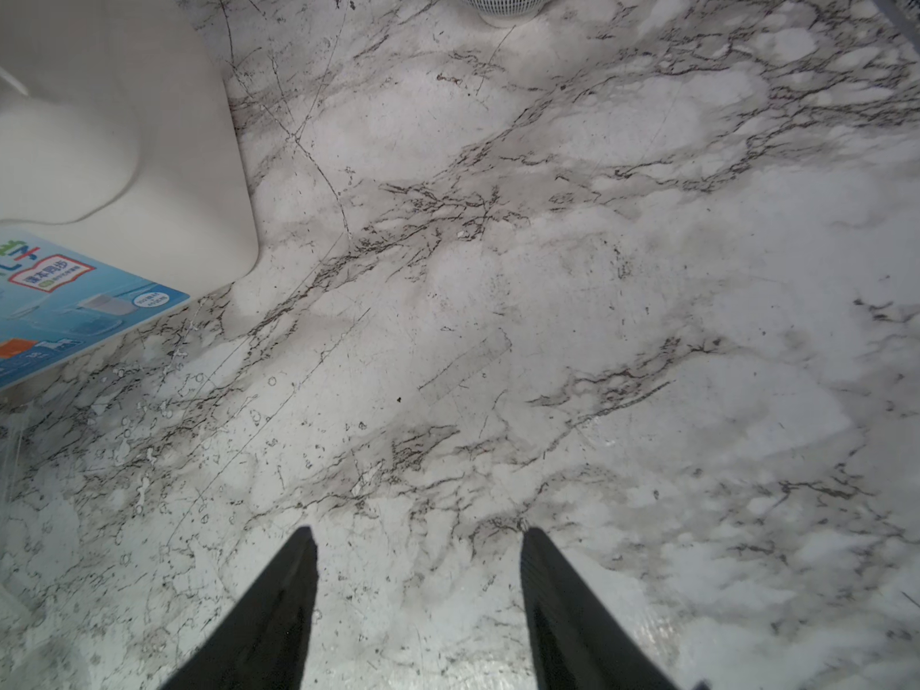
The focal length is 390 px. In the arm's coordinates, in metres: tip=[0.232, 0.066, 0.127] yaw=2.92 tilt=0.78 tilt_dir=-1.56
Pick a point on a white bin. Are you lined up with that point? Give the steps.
White bin: pixel (70, 211)
Where the gripper would land if lowered straight down: (465, 499)
Gap right in the picture ≈ -0.145 m
Gap up in the picture ≈ 0.111 m
Picture right, in the arm's axes = (cos(yaw), sin(yaw)) = (cos(2.92), sin(2.92)) = (-0.976, 0.220)
Picture up, in the arm's axes = (-sin(yaw), cos(yaw)) = (-0.220, -0.976)
Move = gap right × picture right + gap up × picture up = -0.145 × (-0.976, 0.220) + 0.111 × (-0.220, -0.976) = (0.117, -0.140) m
Target = tip + move = (0.232, 0.066) + (0.117, -0.140) = (0.349, -0.074) m
Length of the move = √(0.117² + (-0.140)²) = 0.182 m
Lined up (within 0.02 m)? 0.182 ≥ 0.02, so no
